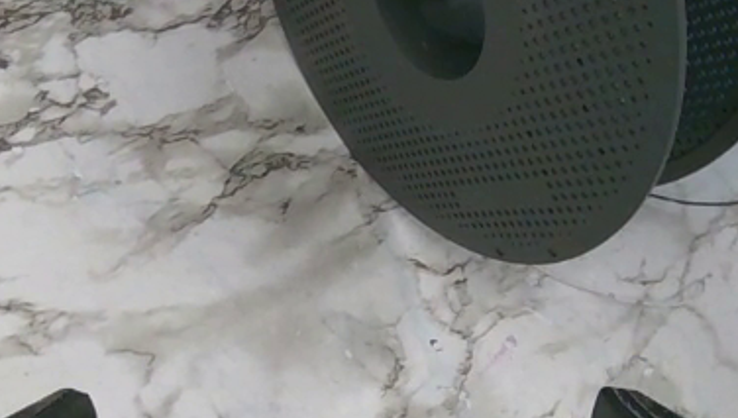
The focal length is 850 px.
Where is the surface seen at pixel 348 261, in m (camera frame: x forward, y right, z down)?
(0.364, -0.009, 0.023)

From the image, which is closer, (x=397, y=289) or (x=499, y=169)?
(x=499, y=169)

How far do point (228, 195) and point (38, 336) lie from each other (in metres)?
0.093

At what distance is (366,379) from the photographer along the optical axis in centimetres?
35.0

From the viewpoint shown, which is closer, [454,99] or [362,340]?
[454,99]

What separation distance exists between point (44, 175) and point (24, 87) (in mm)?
36

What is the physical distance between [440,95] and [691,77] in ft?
0.276

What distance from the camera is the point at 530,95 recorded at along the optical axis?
0.879ft

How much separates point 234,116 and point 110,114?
5.0 centimetres

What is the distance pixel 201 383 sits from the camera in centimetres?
32.6

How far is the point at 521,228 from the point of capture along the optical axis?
0.993 feet

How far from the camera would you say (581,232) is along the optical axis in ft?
0.914

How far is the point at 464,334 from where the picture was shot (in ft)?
1.224

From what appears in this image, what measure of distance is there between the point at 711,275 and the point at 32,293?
0.325 metres

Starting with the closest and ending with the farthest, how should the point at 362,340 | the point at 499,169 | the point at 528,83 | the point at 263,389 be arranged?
the point at 528,83, the point at 499,169, the point at 263,389, the point at 362,340

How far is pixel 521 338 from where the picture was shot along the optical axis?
1.256ft

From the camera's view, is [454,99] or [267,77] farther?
[267,77]

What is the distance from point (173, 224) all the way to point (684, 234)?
0.846 ft

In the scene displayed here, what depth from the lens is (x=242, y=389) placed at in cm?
33.1

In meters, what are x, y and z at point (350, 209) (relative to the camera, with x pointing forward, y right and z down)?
(0.372, -0.008, 0.001)

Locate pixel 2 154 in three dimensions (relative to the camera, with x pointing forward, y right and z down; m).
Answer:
(0.327, -0.138, -0.020)

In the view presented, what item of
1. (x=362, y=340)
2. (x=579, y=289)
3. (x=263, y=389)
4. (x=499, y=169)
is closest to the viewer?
(x=499, y=169)

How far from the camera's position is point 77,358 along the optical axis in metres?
0.313
